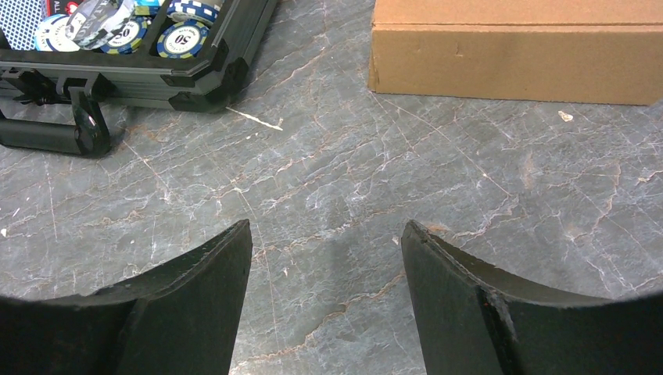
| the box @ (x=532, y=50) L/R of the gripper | right |
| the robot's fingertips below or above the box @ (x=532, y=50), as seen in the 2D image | below |
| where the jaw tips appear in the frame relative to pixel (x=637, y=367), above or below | above |
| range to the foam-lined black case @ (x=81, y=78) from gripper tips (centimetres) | 22.9 |
